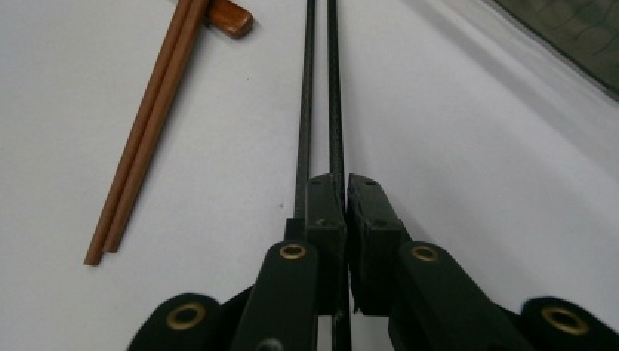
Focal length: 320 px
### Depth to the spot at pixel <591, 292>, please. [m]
Approx. 0.111 meters.

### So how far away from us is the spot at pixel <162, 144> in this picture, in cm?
Approx. 14.2 centimeters.

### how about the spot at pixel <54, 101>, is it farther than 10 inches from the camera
Nope.

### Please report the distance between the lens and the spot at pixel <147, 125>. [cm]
Approx. 13.9 centimeters.

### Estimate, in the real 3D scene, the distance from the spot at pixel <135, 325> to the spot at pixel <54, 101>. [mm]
Approx. 116 millimeters.

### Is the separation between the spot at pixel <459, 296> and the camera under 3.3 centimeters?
Nope.

